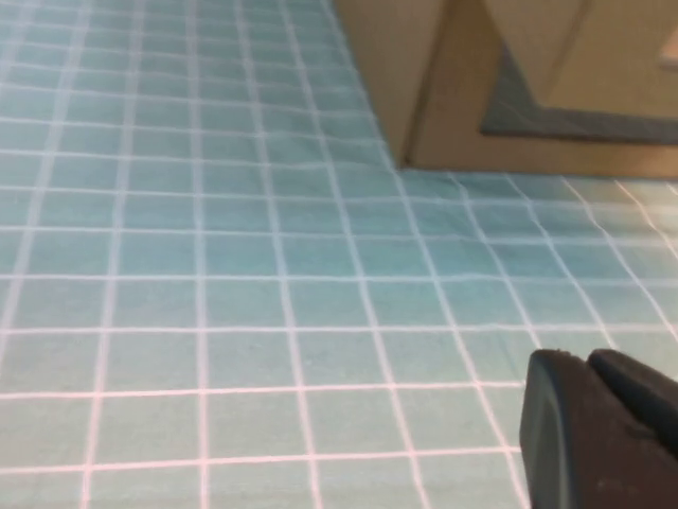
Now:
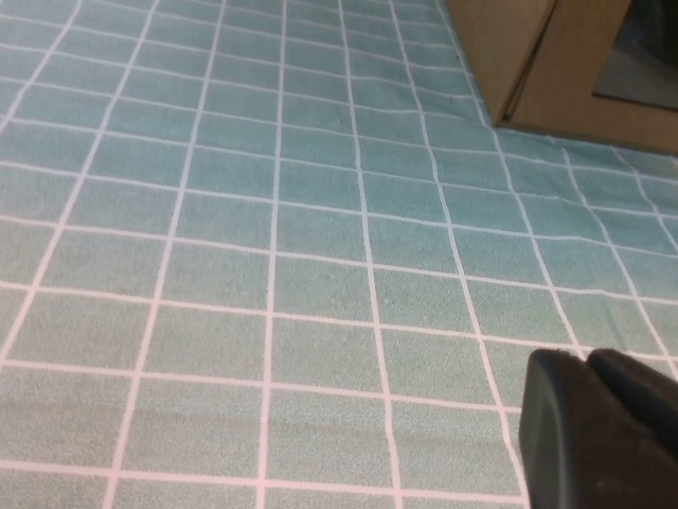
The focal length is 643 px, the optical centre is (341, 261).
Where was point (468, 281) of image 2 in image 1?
[381, 332]
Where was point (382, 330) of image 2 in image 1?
[305, 392]
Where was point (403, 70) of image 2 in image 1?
[310, 120]
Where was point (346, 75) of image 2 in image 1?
[258, 133]
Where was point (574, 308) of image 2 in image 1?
[474, 345]
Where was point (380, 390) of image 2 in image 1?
[306, 452]
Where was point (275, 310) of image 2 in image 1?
[207, 386]
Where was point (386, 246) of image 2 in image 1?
[304, 308]
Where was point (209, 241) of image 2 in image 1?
[141, 327]
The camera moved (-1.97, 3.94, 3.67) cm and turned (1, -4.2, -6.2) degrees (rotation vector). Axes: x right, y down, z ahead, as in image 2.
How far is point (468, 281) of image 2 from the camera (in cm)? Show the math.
In image 1: (381, 332)
Lens distortion: small
Corrected for the turn = (381, 332) rotated by (-1, 4.2, 6.2) degrees = (420, 350)
Parallax in y = 350 - 281 = 69 px
Pixels from centre = 350 - 261 = 89 px
Depth = (focal length * move down - pixels from centre * move ahead) / parallax = (643 * 3.94 - 89 * 3.67) / 69 = (2533.42 - 326.63) / 69 = 2206.79 / 69 = 32.0 cm
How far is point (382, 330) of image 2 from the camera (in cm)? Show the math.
In image 1: (305, 392)
Lens distortion: small
Corrected for the turn = (305, 392) rotated by (-1, 4.2, 6.2) degrees = (337, 401)
Parallax in y = 401 - 330 = 71 px
Pixels from centre = 401 - 261 = 140 px
Depth = (focal length * move down - pixels from centre * move ahead) / parallax = (643 * 3.94 - 140 * 3.67) / 71 = (2533.42 - 513.8) / 71 = 2019.62 / 71 = 28.4 cm
